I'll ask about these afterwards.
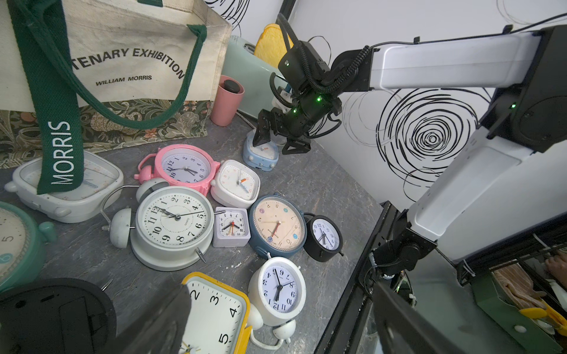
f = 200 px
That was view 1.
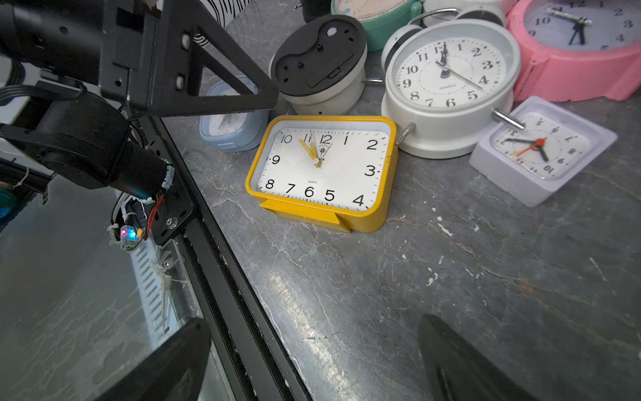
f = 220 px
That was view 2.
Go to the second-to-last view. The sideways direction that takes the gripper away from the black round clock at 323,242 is left.
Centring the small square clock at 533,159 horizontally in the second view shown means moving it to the left.
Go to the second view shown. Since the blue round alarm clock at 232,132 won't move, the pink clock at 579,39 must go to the left in the image to meet it.
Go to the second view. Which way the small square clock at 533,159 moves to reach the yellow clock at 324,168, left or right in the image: left.
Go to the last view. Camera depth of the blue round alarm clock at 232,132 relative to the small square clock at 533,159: farther.
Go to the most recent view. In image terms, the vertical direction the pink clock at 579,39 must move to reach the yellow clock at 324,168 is down.
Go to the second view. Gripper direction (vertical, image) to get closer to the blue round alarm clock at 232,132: up.
